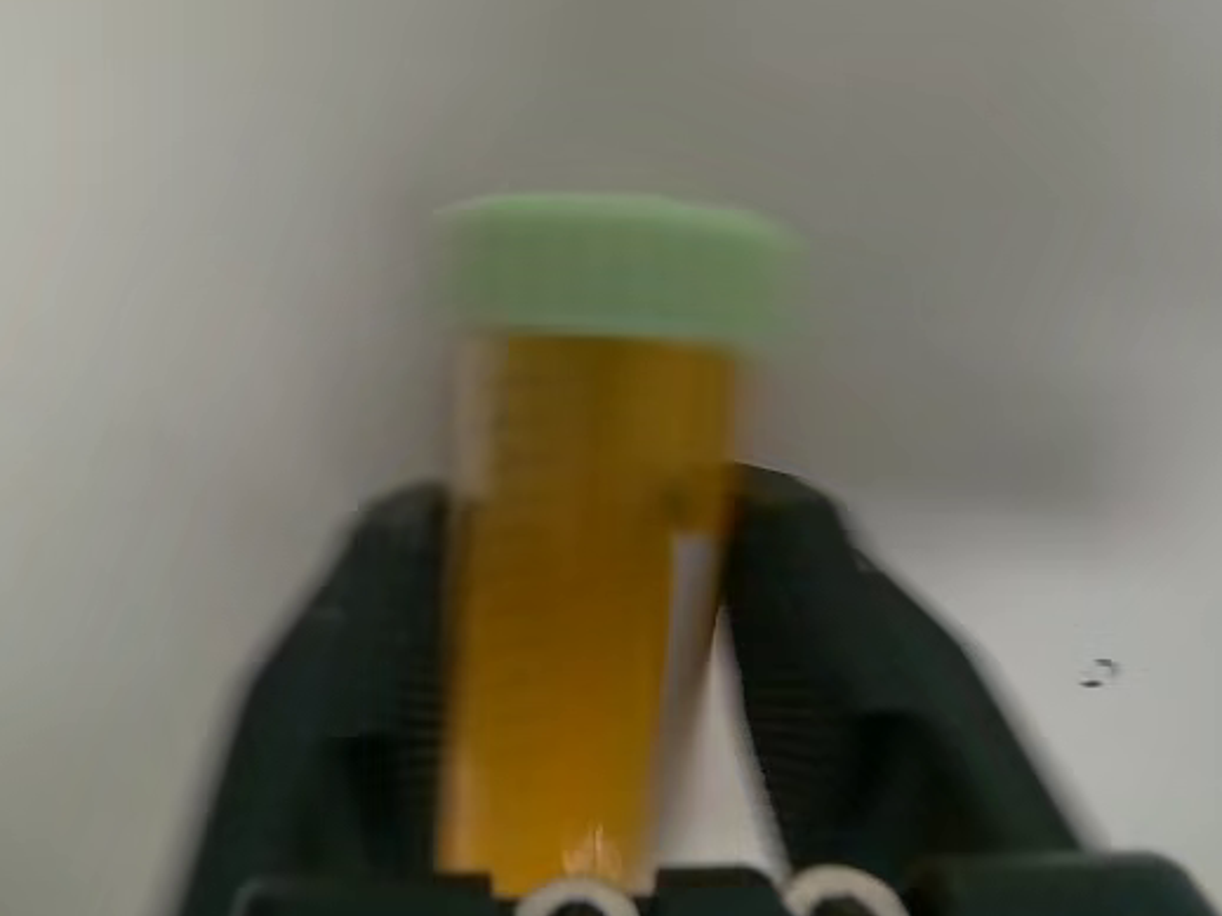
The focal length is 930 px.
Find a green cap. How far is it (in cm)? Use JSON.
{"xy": [641, 267], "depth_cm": 8.2}
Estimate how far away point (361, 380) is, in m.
0.106
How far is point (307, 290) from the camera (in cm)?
10.5
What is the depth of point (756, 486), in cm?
9.2
